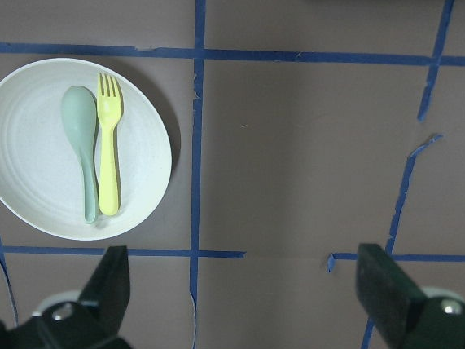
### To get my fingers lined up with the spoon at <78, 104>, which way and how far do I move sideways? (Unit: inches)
6.1 inches left

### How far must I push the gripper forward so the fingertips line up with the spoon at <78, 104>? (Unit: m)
0.241 metres

